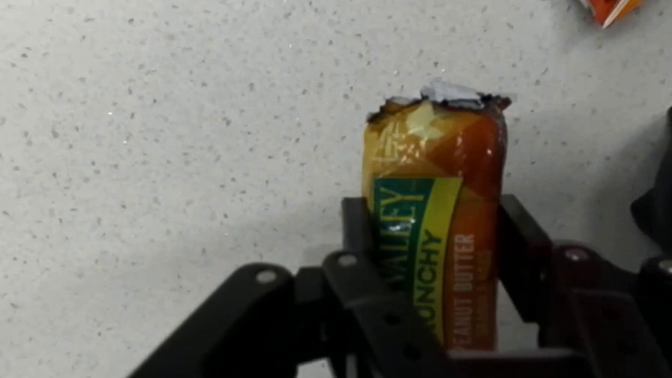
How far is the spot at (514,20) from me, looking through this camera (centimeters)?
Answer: Estimated at 26.3 cm.
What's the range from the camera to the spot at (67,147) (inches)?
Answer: I'd estimate 10.3 in.
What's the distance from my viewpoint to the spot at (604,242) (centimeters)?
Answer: Somewhere near 29.3 cm.
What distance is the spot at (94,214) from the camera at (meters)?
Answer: 0.270 m or so.
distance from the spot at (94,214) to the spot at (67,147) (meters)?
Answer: Close to 0.035 m.
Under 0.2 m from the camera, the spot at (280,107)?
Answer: No.
